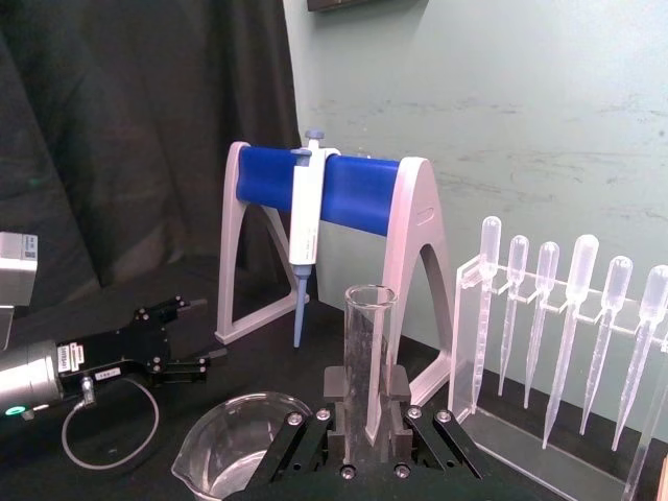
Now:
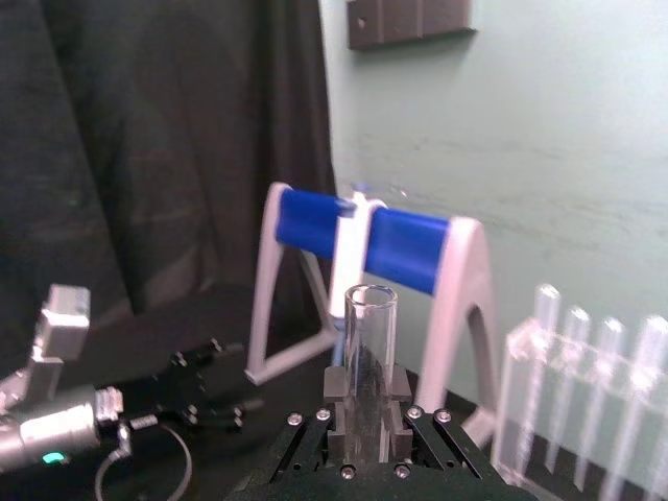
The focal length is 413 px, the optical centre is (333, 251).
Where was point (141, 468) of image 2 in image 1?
[109, 423]
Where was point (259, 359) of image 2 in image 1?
[227, 320]
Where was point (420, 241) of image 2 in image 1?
[373, 184]
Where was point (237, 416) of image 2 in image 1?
[202, 365]
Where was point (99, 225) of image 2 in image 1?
[58, 196]
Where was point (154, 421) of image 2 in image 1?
[118, 372]
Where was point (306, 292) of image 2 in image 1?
[277, 262]
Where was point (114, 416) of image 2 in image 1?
[75, 368]
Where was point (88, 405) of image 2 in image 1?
[49, 359]
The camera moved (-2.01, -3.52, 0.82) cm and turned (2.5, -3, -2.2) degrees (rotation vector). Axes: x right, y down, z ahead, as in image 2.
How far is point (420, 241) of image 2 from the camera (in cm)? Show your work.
Same point in image 1: (373, 184)
Lens distortion: small
With the camera's turn undone = (373, 184) rotated by (-2.5, 3, 2.2) degrees = (397, 204)
Parallax in y = 204 - 241 = -37 px
Pixels from centre = 204 - 251 = -47 px
Depth = (focal length · move down - pixels from centre · move ahead) / parallax = (413 · (-3.52) - (-47) · 0.82) / (-37) = (-1453.76 - (-38.54)) / (-37) = -1415.22 / (-37) = 38.2 cm
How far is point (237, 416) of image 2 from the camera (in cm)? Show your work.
Same point in image 1: (202, 365)
Lens distortion: small
With the camera's turn undone = (202, 365) rotated by (-2.5, 3, 2.2) degrees = (219, 378)
Parallax in y = 378 - 416 = -38 px
Pixels from centre = 378 - 251 = 127 px
Depth = (focal length · move down - pixels from centre · move ahead) / parallax = (413 · (-3.52) - 127 · 0.82) / (-38) = (-1453.76 - 104.14) / (-38) = -1557.9 / (-38) = 41.0 cm
